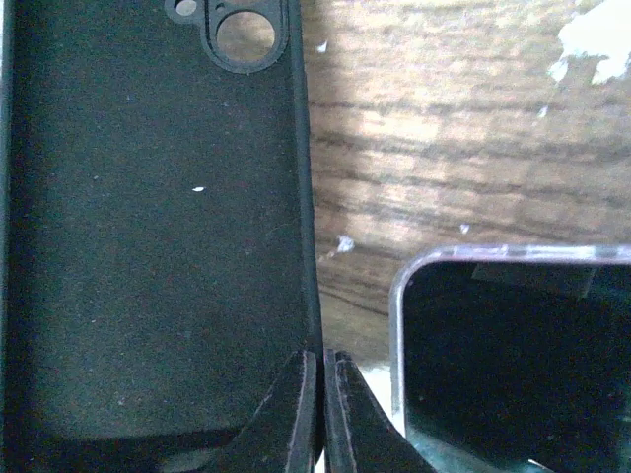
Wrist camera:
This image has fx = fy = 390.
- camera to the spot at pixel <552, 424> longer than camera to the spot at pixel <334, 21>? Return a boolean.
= false
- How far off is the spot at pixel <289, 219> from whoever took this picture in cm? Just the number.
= 10.6
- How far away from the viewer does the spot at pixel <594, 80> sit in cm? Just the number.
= 8.3
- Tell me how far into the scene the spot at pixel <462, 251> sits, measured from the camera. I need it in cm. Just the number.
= 9.6
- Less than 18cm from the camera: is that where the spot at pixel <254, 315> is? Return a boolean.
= true
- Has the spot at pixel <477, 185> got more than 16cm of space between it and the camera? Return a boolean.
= false
